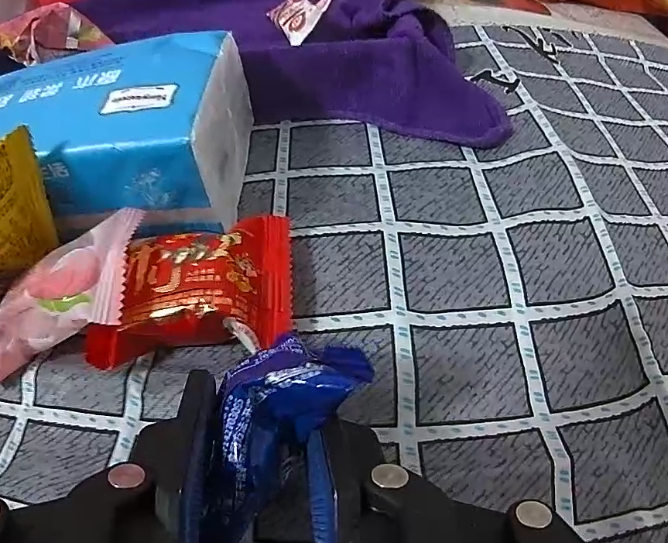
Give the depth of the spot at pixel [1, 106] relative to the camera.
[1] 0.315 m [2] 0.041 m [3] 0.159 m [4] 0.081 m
3
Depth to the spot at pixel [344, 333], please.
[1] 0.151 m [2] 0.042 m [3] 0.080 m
1
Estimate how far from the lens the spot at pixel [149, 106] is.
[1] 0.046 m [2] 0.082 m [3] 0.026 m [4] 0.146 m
4
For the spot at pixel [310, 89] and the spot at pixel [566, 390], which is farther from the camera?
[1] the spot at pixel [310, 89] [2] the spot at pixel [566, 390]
1
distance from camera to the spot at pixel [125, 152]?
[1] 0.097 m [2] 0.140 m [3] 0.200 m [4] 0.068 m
2
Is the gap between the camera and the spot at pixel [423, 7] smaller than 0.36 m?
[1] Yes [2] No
1
